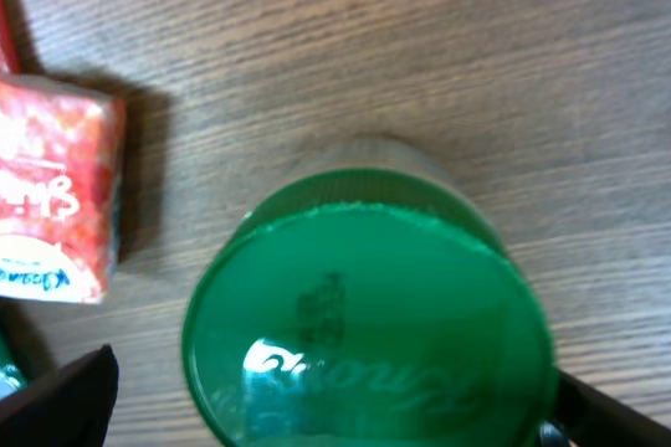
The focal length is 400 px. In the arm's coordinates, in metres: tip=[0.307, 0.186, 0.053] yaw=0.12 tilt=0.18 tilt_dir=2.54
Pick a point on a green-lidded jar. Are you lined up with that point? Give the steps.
Green-lidded jar: at (367, 335)
Going straight down, the gripper lands at: (334, 262)
Error right in the picture: about 0.013 m
Error up in the picture: about 0.022 m, ignoring height (the point only appears below the landing spot because of the viewpoint)
Picture right, in the arm's axes = (cos(yaw), sin(yaw)) = (cos(0.12), sin(0.12)) = (0.993, 0.120)
Picture up, in the arm's axes = (-sin(yaw), cos(yaw)) = (-0.120, 0.993)
Move = error right * picture right + error up * picture up = 0.013 * (0.993, 0.120) + 0.022 * (-0.120, 0.993) = (0.010, 0.023) m
Goal = tip + move = (0.307, 0.186) + (0.010, 0.023) = (0.317, 0.209) m
Length of the move = sqrt(0.010^2 + 0.023^2) = 0.025 m
Lined up (within 0.02 m)? 0.025 >= 0.02, so no
